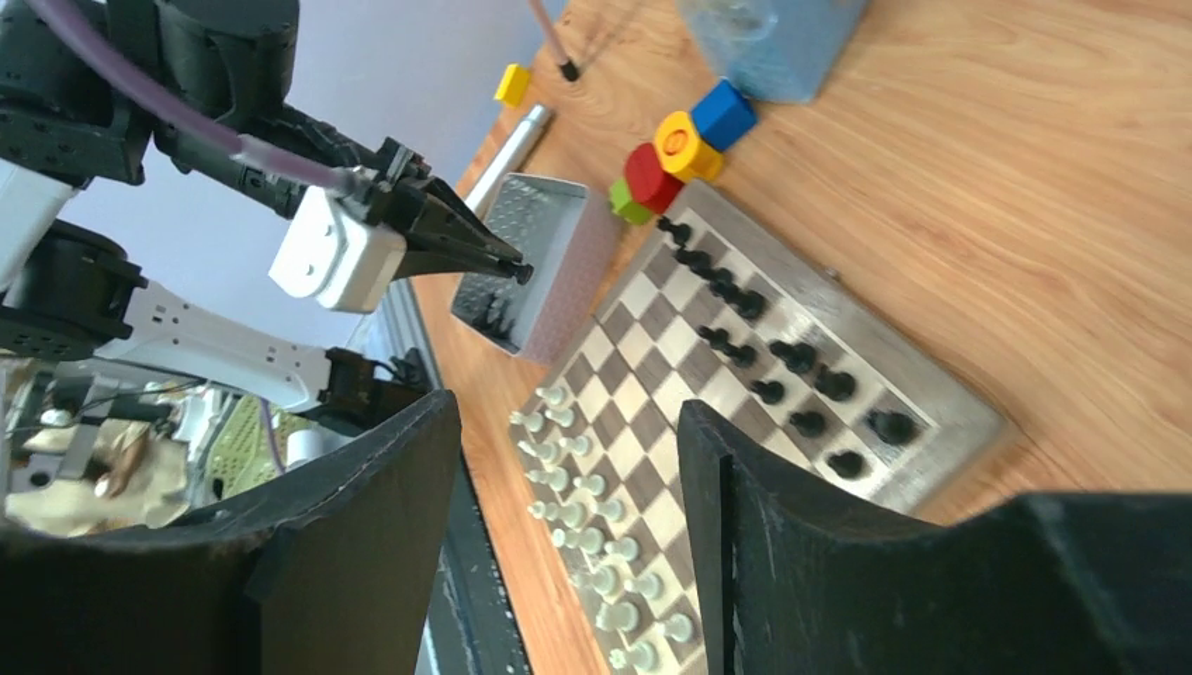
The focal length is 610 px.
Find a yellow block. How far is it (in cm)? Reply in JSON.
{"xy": [689, 158], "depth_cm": 48.3}
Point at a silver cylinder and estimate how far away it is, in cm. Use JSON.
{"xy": [523, 139], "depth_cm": 72.3}
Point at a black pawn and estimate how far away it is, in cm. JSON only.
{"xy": [768, 387], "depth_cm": 37.0}
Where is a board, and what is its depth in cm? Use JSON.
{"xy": [638, 364], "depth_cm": 46.7}
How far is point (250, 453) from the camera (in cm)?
103.4
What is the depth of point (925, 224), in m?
0.359
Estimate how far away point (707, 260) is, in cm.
44.3
